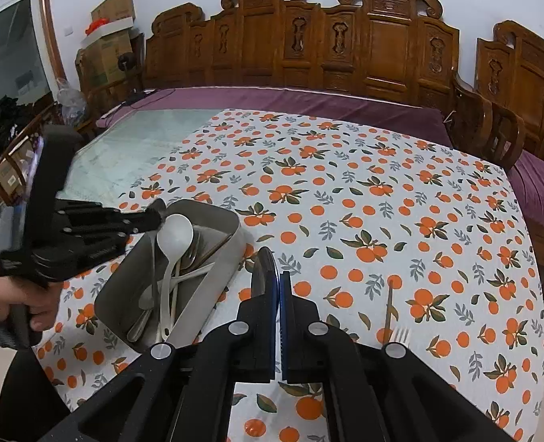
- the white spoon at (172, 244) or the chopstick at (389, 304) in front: The chopstick.
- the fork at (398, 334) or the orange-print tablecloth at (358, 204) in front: The fork.
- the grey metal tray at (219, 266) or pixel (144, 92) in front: The grey metal tray at (219, 266).
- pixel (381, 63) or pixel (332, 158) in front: Pixel (332, 158).
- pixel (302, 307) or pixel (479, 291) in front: Pixel (302, 307).
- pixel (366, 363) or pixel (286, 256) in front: Pixel (366, 363).
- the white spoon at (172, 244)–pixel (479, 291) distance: 439 mm.
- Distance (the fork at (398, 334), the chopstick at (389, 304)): 40 mm.
